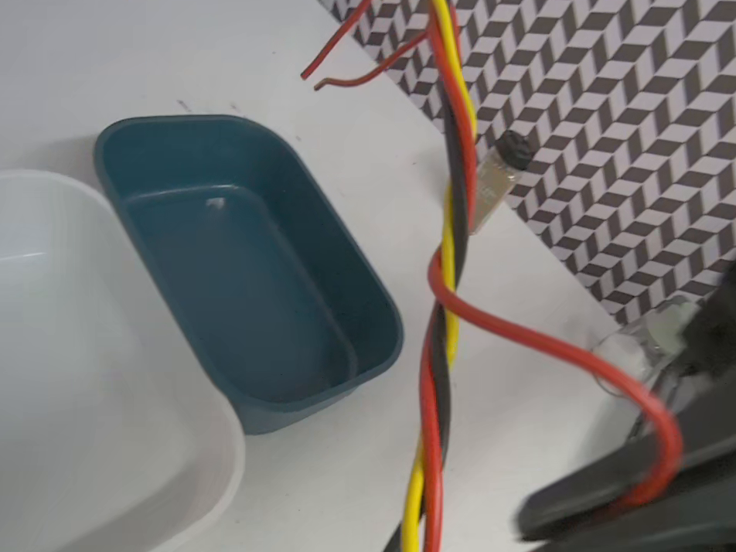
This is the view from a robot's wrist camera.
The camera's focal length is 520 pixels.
please estimate depth for point [218, 347] approx. 422 millimetres
Estimate depth: point [86, 209]. approx. 383 millimetres
Estimate depth: point [49, 194]. approx. 377 millimetres
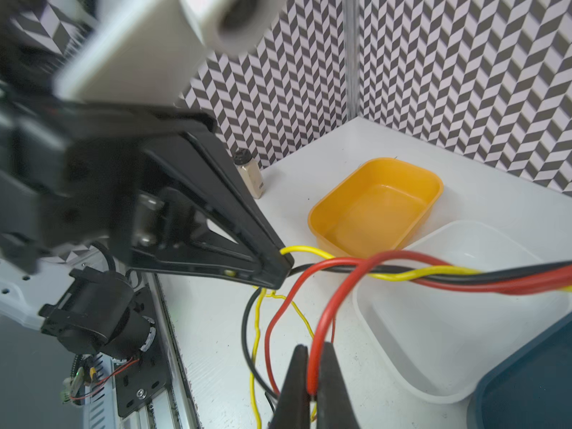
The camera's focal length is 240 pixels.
please estimate depth for point [506, 229] approx. 418 millimetres
Estimate depth: point [482, 135]. approx. 519 millimetres
Estimate depth: point [218, 88]. approx. 600 millimetres
